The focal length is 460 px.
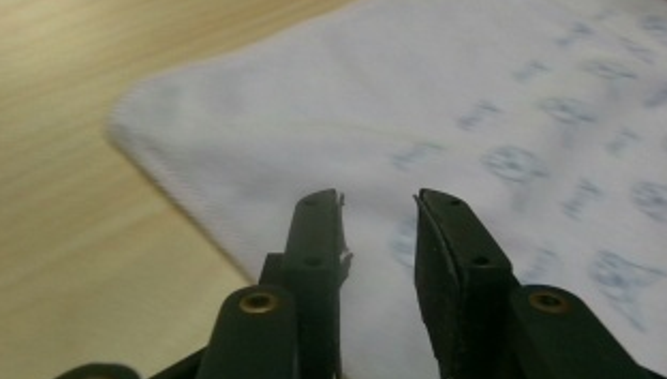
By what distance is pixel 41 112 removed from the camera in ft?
0.495

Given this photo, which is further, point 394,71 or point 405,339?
point 394,71

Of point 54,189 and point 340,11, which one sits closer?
point 54,189

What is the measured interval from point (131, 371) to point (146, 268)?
2.97 inches

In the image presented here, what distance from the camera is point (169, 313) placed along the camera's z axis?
0.415ft

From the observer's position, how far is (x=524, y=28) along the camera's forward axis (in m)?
0.264

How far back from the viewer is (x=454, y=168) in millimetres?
184

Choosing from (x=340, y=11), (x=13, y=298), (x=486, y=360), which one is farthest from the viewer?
(x=340, y=11)

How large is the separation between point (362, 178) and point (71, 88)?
0.106 meters

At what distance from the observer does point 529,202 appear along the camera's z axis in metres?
0.185

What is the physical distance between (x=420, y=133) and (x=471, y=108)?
3.6 centimetres

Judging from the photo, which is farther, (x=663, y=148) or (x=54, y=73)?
(x=663, y=148)

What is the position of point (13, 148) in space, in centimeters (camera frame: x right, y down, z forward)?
(-9.8, -1.2, 14.1)

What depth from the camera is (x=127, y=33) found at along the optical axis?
181 mm

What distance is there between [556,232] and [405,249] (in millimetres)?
68

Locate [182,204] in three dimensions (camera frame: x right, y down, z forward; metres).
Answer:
(-0.048, 0.005, 0.146)

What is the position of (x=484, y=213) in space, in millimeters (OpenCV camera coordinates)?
(57, 9, 175)

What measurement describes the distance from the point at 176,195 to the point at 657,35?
319 mm

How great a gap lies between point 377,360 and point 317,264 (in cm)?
6.8

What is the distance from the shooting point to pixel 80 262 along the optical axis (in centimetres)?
12.8

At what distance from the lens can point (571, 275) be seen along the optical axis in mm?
172

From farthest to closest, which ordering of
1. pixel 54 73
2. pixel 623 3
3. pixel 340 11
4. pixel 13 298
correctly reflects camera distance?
pixel 623 3 → pixel 340 11 → pixel 54 73 → pixel 13 298

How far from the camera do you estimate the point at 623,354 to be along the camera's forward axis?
0.058 m
